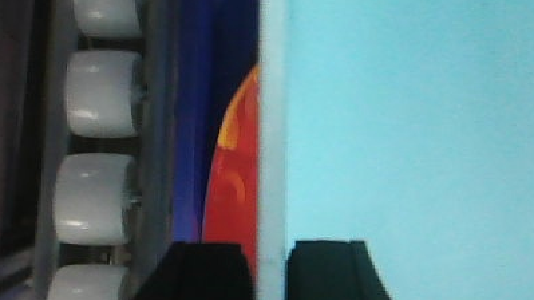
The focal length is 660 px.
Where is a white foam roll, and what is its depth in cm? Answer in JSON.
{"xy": [102, 79], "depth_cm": 24.1}
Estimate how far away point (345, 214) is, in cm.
18.5
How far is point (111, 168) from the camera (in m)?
0.237
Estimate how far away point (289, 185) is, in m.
0.187
